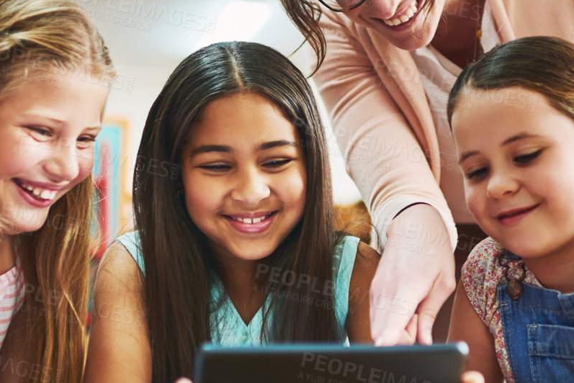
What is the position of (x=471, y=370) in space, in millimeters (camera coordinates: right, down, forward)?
(266, 258, 1252)

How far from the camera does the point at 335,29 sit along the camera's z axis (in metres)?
1.59

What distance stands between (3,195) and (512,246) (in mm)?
661

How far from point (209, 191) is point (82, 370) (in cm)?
31

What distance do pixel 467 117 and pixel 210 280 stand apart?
1.55 ft

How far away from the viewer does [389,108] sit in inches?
59.6

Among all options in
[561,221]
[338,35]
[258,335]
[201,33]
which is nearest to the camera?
[561,221]

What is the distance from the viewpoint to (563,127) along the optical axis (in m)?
1.15

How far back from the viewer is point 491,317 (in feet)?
4.08

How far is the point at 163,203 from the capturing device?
134cm

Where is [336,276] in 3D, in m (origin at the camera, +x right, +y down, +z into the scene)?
(0.08, 0.13, 1.37)

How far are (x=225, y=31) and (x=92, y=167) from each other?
14.6 ft

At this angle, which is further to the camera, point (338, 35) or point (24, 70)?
point (338, 35)

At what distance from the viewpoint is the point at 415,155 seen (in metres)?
1.44

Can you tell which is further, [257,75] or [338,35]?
[338,35]

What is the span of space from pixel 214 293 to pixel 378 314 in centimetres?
33

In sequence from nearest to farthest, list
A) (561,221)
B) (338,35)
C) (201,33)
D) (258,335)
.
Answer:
1. (561,221)
2. (258,335)
3. (338,35)
4. (201,33)

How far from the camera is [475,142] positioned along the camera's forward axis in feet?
3.88

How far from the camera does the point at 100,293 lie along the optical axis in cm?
124

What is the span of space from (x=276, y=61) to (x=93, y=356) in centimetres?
53

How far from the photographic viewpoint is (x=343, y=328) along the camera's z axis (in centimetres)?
135

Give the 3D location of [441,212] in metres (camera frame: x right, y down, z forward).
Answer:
(0.24, 0.03, 1.34)
